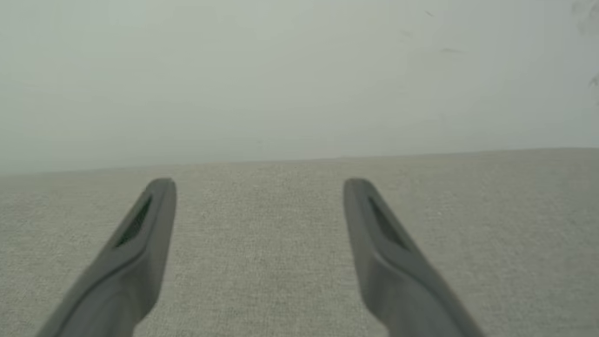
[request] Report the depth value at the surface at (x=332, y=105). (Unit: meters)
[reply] 0.625
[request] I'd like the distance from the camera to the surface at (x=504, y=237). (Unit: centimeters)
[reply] 34.8
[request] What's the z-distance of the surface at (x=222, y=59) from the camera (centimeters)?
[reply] 59.8
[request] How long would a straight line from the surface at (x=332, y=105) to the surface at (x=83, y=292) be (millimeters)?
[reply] 572
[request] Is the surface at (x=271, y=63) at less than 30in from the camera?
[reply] Yes.
